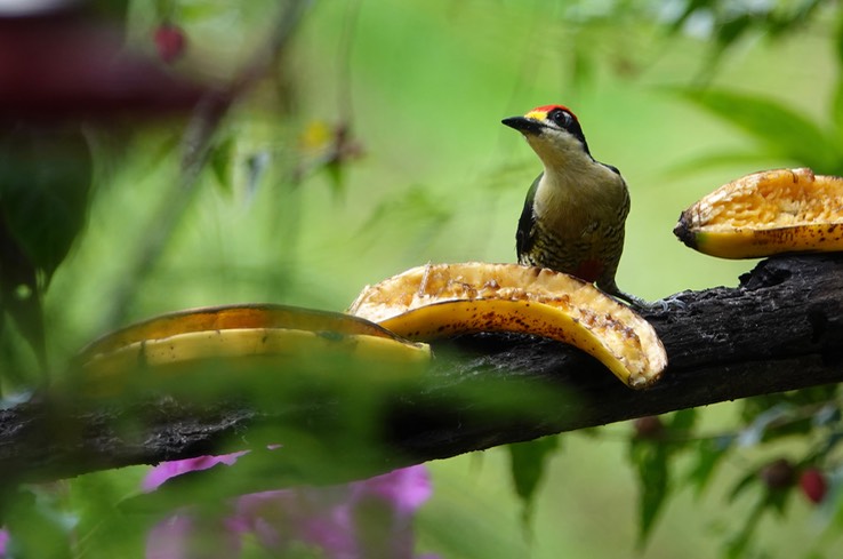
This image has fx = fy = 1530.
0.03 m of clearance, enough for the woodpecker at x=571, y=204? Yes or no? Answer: No.
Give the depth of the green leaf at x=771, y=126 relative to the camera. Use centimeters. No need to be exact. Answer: 104
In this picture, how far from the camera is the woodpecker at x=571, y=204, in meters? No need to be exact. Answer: 0.84
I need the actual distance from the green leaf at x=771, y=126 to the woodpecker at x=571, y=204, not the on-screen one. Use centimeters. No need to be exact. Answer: 27
